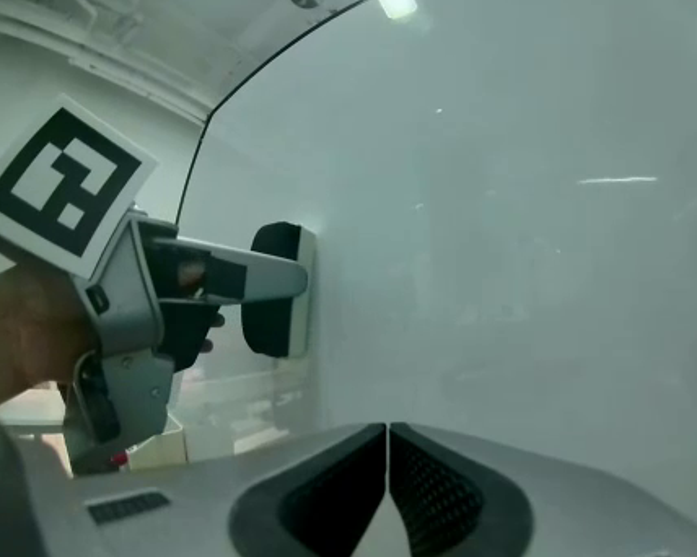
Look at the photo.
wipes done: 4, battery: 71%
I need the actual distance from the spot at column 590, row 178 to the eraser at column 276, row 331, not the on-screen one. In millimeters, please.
234 mm
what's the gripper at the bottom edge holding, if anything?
nothing, its fingers look empty
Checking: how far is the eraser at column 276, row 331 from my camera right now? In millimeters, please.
184 mm
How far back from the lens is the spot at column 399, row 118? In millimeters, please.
188 mm
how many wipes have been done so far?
4 wipes have been done so far.
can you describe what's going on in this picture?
a gripper with a black and white square tag on it is holding a black eraser against a big shiny whiteboard, seen from a second gripper at the bottom.
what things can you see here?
whiteboard, eraser, two grippers, square marker tag, part of a hand
